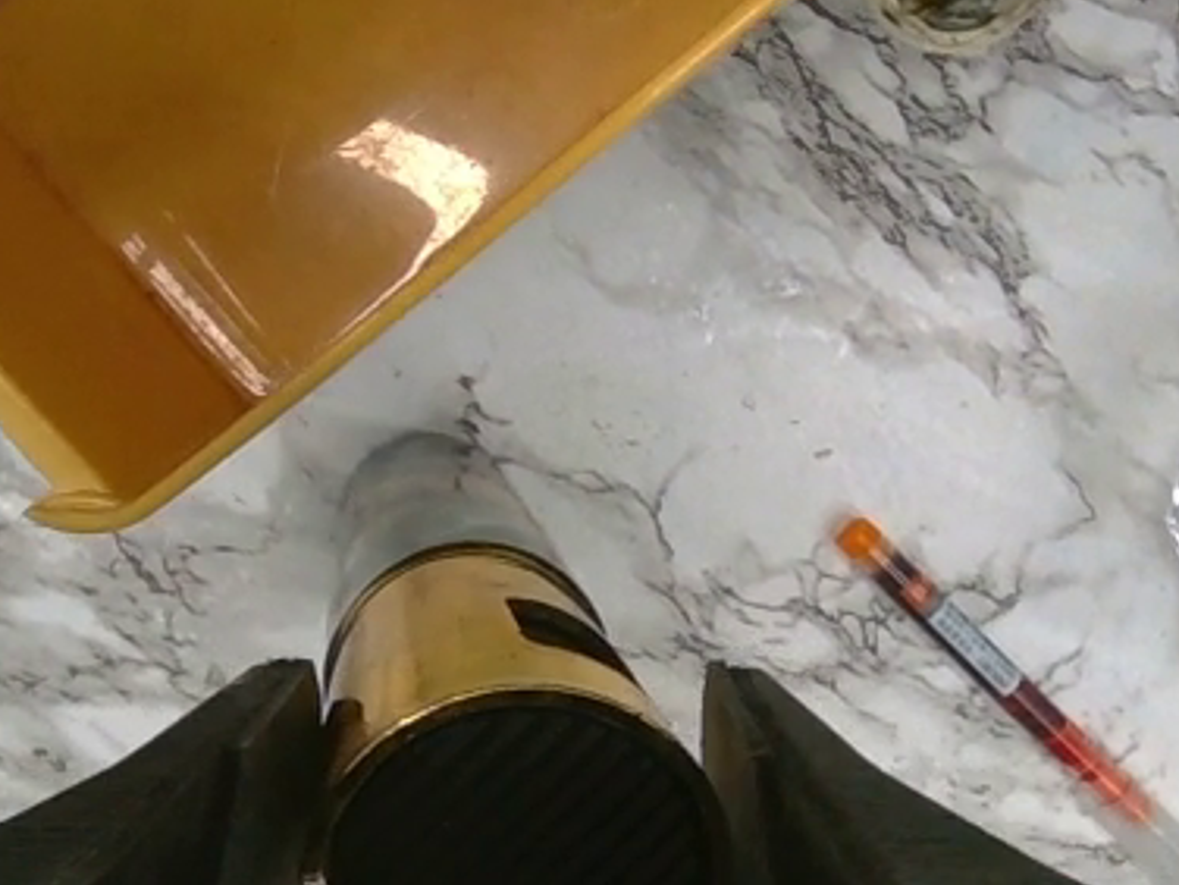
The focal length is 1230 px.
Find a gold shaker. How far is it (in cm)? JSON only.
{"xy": [462, 585], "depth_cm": 15.4}
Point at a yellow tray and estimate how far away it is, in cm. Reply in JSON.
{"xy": [399, 114], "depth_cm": 17.1}
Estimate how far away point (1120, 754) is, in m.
0.321
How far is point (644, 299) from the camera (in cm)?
28.2
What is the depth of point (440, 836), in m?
0.119
